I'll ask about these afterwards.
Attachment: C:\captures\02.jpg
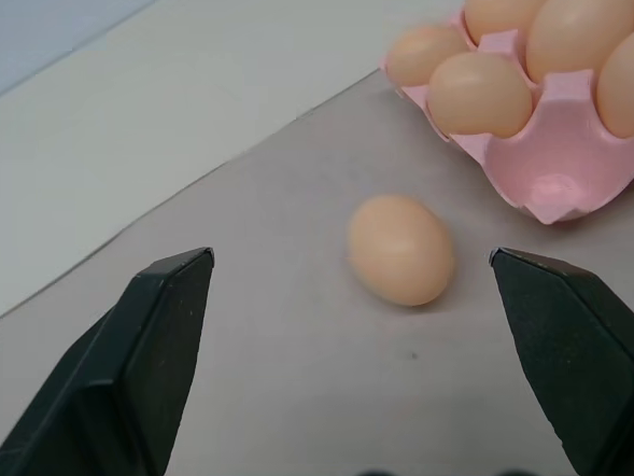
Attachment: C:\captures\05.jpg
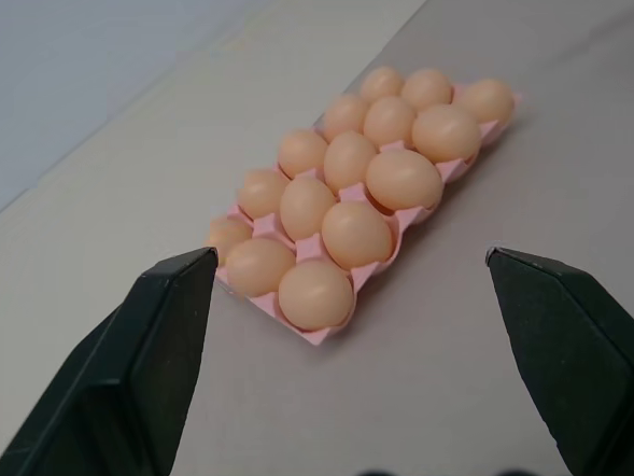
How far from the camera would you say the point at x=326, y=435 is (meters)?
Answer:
approx. 0.210 m
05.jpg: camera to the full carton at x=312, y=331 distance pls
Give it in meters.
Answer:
approx. 0.231 m
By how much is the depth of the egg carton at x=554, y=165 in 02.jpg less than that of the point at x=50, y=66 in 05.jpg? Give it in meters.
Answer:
0.376 m
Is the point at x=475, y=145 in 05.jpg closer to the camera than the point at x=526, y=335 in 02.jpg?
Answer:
no
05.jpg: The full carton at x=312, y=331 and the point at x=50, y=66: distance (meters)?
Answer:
approx. 0.546 m
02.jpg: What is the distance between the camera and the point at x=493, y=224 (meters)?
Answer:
approx. 0.182 m
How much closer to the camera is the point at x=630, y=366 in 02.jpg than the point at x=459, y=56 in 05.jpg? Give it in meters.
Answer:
0.341 m
